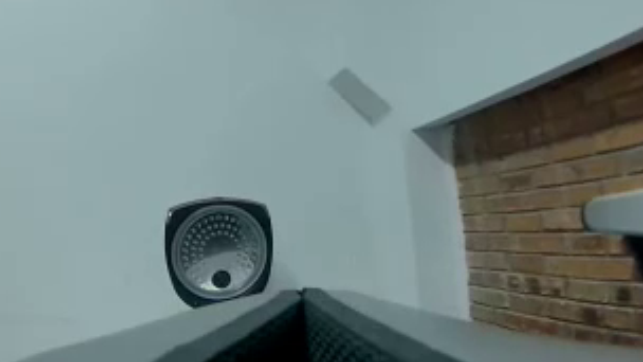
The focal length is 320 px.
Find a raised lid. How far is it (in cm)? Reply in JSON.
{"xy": [221, 252], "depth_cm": 74.2}
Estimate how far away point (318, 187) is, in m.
1.050
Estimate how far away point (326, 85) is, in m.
1.145
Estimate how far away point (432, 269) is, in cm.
93.4
